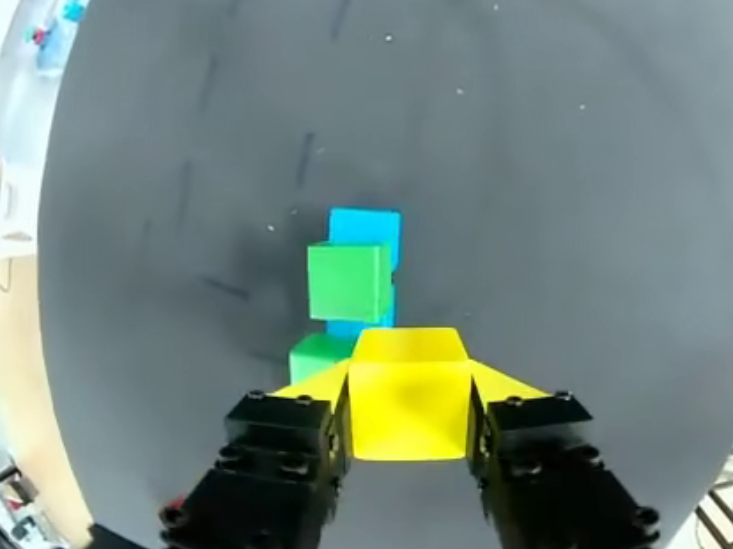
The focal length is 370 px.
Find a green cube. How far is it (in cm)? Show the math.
Location: (349, 277)
Endpoints: (349, 245), (349, 319)
Span in pixels = 319 − 245 = 74 px
Physical span ≈ 3.0 cm
Distance = focal length × physical span ÷ span in pixels = 370 × 3.0 ÷ 74 = 15.0 cm
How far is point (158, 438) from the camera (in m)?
0.226
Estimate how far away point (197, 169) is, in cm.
21.2
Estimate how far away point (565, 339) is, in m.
0.196
